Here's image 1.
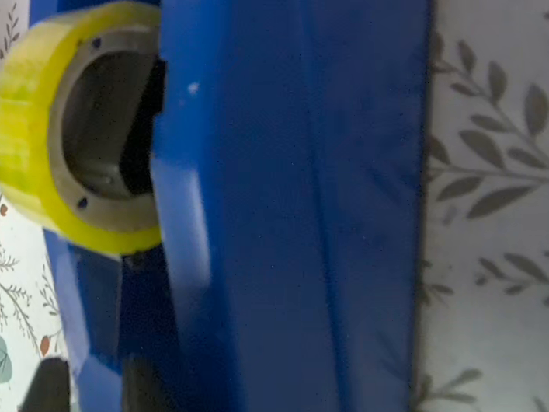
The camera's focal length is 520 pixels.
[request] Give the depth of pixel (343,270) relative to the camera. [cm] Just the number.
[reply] 10.0
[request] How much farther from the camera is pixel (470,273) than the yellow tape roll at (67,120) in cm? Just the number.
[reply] 4.8
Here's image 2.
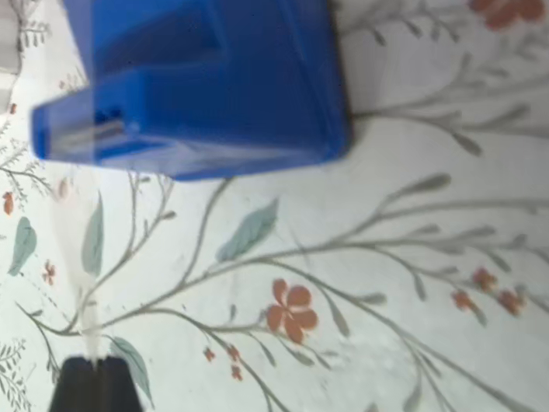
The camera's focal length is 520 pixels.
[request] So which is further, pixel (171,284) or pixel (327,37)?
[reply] pixel (171,284)
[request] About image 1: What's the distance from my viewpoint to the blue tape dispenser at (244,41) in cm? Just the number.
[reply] 7.4
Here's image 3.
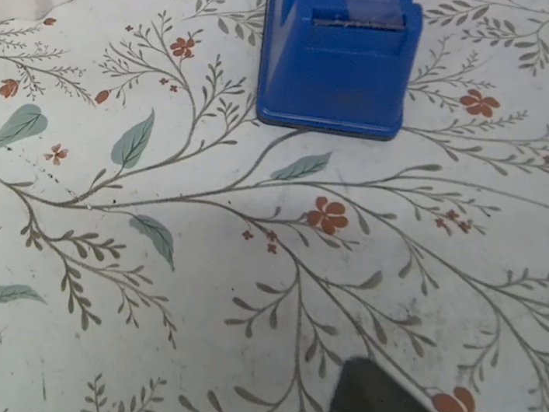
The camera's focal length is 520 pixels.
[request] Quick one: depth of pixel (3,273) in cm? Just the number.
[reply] 21.5
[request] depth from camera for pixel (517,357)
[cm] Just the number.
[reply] 23.8
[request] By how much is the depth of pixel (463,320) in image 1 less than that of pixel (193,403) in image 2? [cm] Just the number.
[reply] 5.9
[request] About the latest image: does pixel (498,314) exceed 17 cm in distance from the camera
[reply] Yes
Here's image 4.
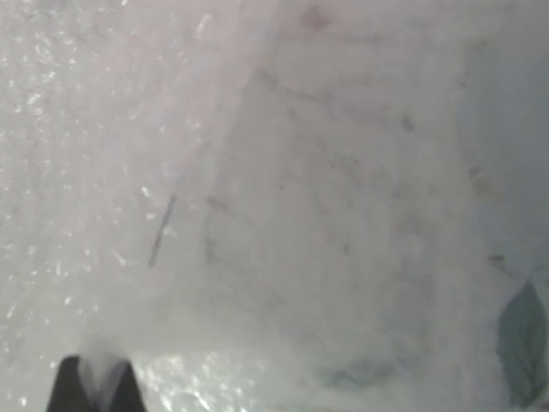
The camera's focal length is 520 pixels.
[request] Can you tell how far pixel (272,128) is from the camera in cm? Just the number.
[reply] 17.6
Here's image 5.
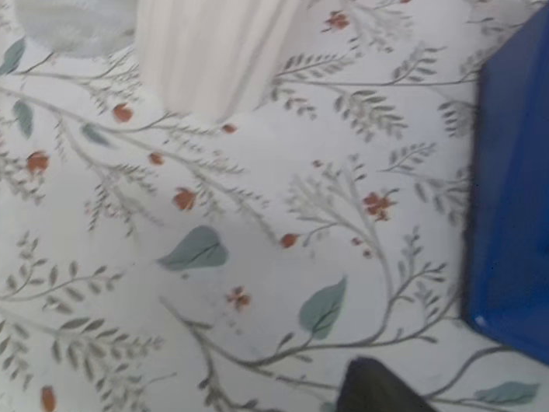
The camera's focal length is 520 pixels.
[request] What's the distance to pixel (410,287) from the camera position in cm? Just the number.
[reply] 28.8
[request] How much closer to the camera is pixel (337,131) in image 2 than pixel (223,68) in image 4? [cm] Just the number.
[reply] 4.1
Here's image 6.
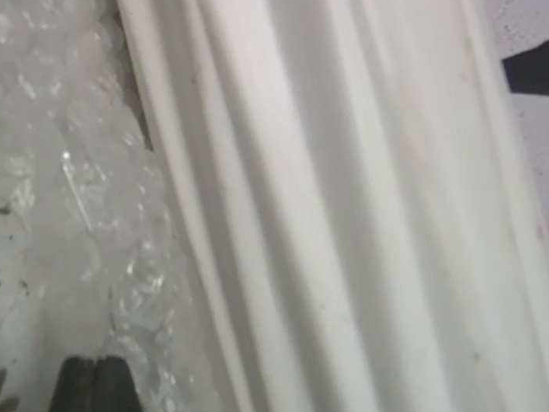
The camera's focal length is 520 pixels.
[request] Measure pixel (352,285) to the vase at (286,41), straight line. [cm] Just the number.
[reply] 4.5
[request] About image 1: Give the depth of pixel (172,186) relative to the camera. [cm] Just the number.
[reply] 7.7
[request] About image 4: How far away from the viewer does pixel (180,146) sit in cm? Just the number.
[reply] 17.9
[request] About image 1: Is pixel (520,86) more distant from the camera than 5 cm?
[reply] Yes
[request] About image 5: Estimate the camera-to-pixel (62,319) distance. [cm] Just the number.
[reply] 23.1
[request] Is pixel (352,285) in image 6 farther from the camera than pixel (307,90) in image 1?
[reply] Yes
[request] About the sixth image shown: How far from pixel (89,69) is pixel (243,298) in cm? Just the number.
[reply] 6.4
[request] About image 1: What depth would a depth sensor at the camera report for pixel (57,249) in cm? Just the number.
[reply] 10.7
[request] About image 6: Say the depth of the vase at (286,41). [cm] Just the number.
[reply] 10.1
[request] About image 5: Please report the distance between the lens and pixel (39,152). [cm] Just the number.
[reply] 25.4
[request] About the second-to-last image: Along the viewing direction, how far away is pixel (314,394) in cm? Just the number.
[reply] 25.6
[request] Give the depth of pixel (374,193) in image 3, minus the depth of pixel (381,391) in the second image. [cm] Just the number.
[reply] 10.4
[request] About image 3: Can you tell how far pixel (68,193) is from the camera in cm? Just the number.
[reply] 23.3
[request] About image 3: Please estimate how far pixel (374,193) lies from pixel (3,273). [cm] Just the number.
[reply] 16.5
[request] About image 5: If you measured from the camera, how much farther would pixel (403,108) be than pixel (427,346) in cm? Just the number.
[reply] 4.9
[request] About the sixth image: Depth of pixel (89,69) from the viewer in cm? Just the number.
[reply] 12.8
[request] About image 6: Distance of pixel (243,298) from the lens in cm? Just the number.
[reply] 11.8
